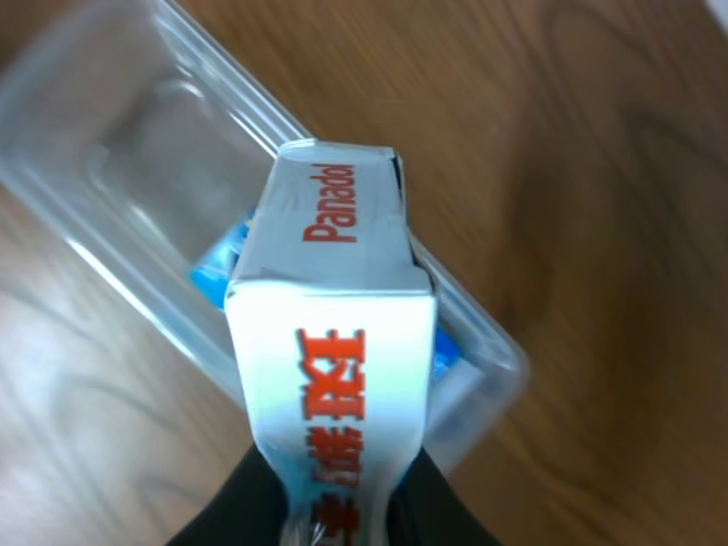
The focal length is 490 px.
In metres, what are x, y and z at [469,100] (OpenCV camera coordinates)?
(0.080, -0.132, 0.380)

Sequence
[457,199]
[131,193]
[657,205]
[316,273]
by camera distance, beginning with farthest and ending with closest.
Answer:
[657,205] > [457,199] > [131,193] > [316,273]

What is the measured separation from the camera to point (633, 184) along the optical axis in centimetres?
40.3

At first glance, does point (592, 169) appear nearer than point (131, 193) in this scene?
No

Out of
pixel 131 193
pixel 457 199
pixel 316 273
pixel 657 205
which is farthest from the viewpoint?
pixel 657 205

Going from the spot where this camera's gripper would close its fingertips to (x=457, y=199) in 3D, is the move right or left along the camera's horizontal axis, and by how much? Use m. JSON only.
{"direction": "right", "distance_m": 0.077}

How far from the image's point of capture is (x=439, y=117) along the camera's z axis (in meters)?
0.377

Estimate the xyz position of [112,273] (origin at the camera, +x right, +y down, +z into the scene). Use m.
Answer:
(-0.182, 0.001, 0.346)

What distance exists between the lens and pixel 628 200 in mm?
404

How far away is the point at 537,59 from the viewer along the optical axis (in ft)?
1.266

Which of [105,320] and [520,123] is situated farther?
[520,123]

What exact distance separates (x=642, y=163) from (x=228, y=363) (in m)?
0.361

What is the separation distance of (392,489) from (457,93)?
35.7 cm

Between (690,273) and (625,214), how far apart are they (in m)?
0.076

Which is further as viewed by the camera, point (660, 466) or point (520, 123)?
point (660, 466)

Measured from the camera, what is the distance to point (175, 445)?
1.180 feet

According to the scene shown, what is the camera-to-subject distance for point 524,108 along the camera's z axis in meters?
0.387

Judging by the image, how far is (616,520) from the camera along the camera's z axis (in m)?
0.417

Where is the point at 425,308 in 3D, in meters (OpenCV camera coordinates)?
(0.008, 0.004, 0.062)

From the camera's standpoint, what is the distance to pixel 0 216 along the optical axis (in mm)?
332

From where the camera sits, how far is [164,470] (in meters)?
0.359

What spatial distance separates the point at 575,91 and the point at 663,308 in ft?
0.621

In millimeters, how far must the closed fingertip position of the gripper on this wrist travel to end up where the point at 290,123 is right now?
305

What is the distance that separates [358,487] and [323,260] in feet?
0.113

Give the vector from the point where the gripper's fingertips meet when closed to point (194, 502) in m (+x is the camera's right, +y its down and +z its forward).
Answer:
(-0.122, 0.139, 0.269)

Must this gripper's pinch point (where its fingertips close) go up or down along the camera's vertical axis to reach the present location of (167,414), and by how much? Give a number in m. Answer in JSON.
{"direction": "down", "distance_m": 0.071}
